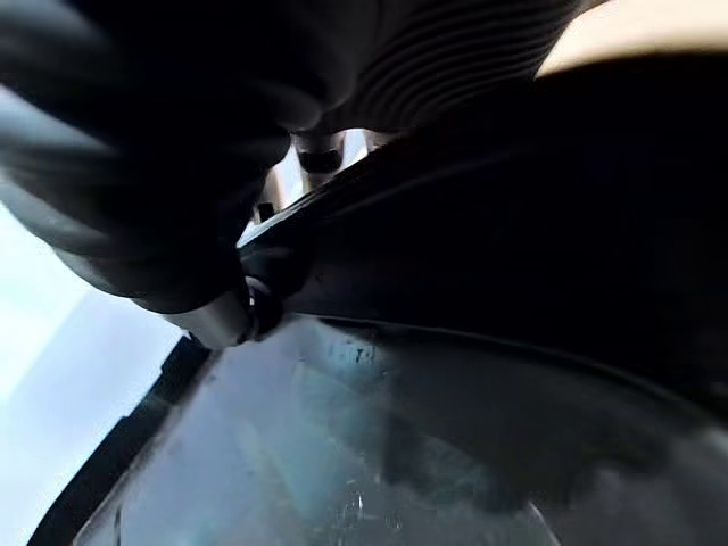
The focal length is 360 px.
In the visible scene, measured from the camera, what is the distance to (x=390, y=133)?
7.3 cm

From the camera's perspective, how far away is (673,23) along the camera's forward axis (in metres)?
0.09

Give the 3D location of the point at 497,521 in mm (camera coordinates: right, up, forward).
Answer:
(30, -45, 71)

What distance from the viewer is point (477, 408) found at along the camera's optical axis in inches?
3.27

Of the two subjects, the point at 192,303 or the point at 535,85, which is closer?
the point at 535,85

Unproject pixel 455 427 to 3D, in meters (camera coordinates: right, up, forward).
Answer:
(0.026, -0.032, 0.085)

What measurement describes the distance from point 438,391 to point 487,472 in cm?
2.1

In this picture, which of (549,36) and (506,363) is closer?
(549,36)

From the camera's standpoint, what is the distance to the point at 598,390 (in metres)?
0.07

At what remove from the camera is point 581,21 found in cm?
9.9

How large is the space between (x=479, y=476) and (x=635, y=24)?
0.396 feet

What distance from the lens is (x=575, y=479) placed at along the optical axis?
0.07 m

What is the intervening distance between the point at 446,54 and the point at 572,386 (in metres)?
0.07

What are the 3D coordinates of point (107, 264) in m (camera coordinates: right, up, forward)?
(-0.043, 0.005, 0.065)

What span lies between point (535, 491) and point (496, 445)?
1.1cm

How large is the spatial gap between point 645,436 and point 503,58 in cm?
6.8

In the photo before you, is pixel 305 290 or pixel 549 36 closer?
pixel 549 36

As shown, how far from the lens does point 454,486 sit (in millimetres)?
94

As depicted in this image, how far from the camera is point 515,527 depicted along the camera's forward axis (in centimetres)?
6.9

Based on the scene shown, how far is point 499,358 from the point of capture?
0.278ft

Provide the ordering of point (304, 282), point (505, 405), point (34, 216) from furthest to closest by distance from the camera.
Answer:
point (304, 282)
point (505, 405)
point (34, 216)

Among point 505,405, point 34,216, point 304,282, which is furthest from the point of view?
point 304,282
